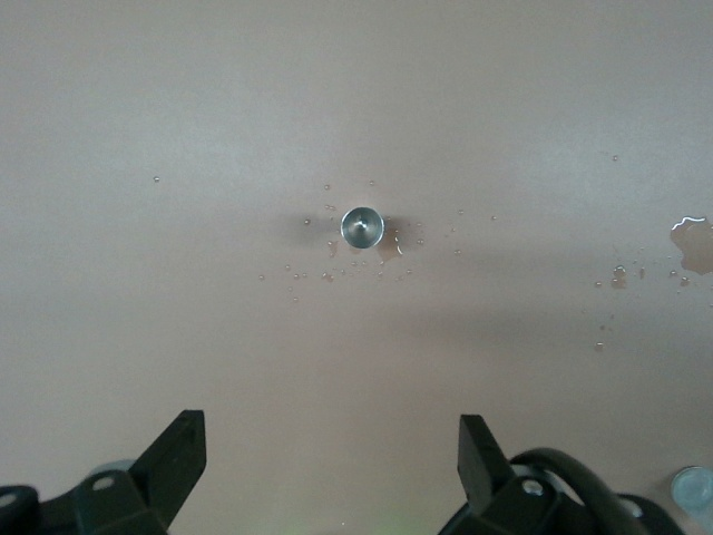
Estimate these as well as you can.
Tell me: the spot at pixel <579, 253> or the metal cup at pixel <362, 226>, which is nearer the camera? the metal cup at pixel <362, 226>
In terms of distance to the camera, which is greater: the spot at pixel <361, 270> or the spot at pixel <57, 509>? the spot at pixel <361, 270>
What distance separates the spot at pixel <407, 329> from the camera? 628 mm
